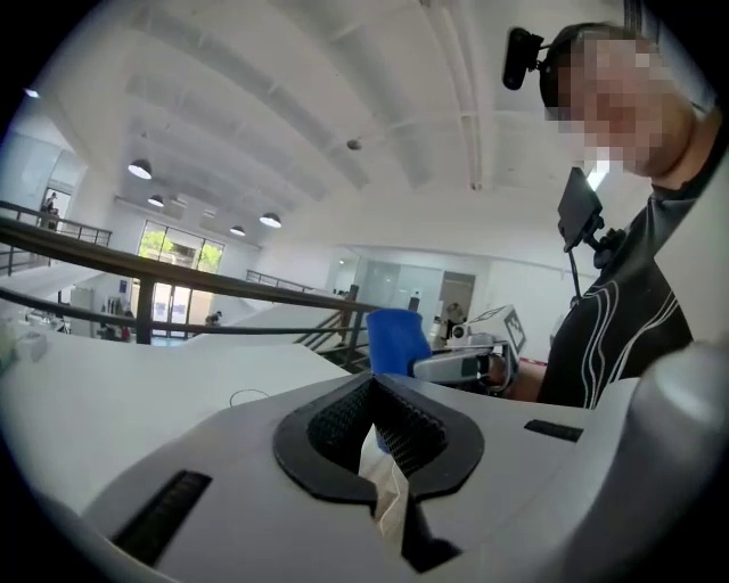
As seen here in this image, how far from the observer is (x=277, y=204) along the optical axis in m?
4.927

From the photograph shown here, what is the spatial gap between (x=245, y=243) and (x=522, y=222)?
824.8 centimetres

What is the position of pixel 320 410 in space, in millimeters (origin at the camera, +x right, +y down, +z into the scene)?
(-21, 51, 63)

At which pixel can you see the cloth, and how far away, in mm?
(392, 338), 164 mm

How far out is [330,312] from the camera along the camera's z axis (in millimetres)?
3533

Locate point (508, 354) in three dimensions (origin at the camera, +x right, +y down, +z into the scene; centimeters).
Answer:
(17.3, 8.0, 17.4)

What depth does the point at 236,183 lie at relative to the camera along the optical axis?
3864mm

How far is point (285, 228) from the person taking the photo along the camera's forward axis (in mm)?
5285

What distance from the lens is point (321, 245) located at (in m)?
4.587

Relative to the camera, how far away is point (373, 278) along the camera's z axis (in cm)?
567.3

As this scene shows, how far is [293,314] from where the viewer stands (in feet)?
8.600

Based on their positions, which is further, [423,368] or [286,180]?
[286,180]

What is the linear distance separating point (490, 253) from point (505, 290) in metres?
0.667

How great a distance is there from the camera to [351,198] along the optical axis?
13.462 feet

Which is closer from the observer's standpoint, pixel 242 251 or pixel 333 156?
pixel 333 156

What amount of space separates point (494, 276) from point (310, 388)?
3.251m

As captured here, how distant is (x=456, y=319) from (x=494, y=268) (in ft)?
9.382

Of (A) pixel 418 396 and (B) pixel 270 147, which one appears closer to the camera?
(A) pixel 418 396
